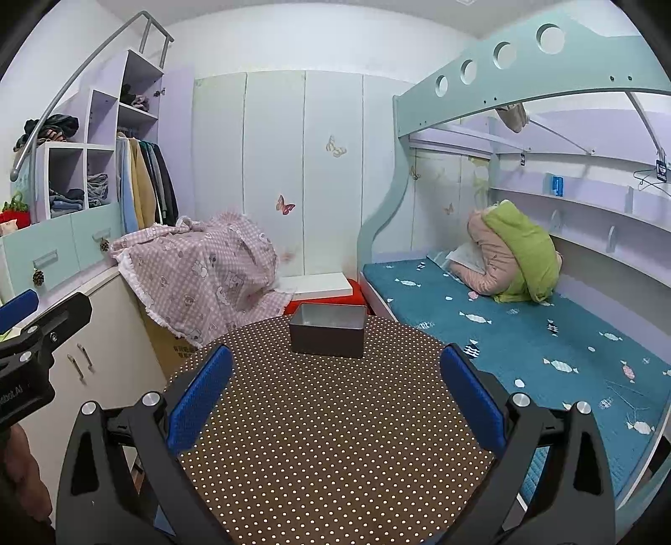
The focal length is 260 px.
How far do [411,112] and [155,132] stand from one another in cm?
164.9

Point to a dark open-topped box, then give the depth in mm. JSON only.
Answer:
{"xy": [327, 333], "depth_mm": 471}

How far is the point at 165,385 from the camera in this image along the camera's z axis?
3.619 ft

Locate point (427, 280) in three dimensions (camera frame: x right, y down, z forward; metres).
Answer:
(0.577, 0.047, 1.554)

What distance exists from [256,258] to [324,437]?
1.193 meters

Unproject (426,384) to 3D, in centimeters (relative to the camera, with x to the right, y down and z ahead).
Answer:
(15.7, 19.1, 39.7)

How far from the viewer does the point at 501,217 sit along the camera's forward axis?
4.175 ft

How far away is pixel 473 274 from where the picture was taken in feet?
4.596

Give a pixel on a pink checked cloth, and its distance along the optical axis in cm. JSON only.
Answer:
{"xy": [201, 272], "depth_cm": 93.1}

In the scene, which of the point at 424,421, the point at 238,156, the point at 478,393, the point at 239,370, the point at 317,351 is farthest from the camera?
the point at 238,156

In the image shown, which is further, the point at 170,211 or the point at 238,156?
the point at 238,156

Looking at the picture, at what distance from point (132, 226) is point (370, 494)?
1370mm

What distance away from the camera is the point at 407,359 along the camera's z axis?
1.530 feet

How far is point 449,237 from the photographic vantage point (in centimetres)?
190.8

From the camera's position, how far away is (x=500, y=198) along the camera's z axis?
1.707m

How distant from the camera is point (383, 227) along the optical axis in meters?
1.797

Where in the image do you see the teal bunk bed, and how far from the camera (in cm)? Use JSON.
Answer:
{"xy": [524, 336], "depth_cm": 91.7}

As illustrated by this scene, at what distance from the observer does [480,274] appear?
53.24 inches

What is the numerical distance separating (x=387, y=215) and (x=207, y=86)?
5.211ft

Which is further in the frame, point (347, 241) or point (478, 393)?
point (347, 241)
